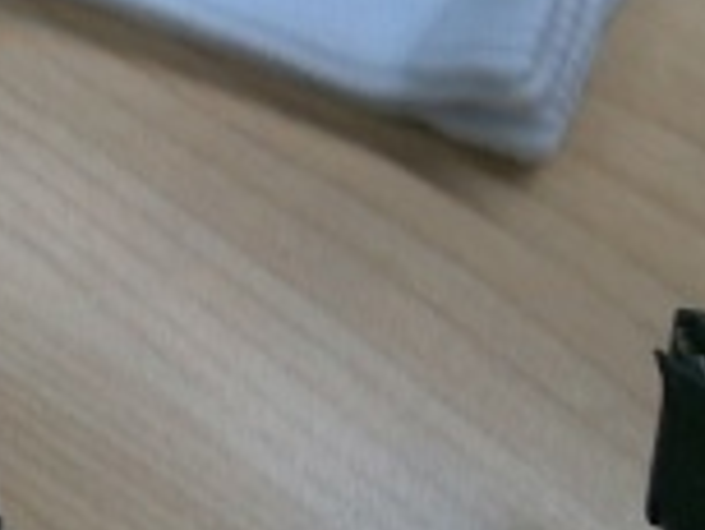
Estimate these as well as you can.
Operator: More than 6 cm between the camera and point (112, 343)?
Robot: yes
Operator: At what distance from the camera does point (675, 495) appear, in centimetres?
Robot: I'd estimate 9.9 cm.
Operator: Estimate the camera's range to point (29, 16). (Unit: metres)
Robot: It's 0.175 m away.
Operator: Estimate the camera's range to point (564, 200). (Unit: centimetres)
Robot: Somewhere near 16.1 cm.
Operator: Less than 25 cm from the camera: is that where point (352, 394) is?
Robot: yes
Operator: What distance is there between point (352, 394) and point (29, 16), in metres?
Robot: approx 0.091 m
